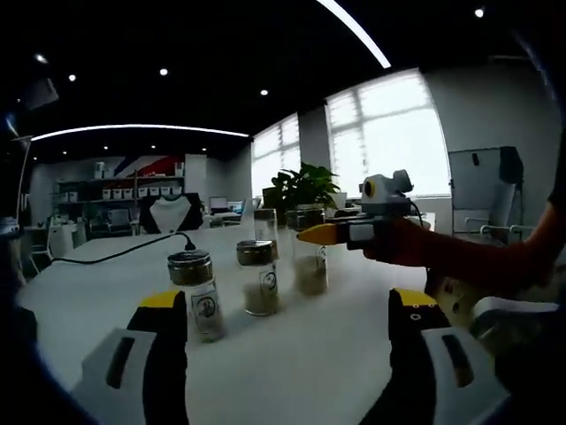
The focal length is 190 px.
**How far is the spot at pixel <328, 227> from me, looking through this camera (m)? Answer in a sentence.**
The camera is 0.224 meters from the spot at pixel <328, 227>.

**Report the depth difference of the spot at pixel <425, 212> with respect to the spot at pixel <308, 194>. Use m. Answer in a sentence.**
It's 0.785 meters farther away.

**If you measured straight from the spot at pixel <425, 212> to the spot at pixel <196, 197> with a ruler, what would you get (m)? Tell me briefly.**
Around 2.350 meters.

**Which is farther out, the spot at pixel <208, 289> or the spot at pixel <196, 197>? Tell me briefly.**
Looks like the spot at pixel <196, 197>.

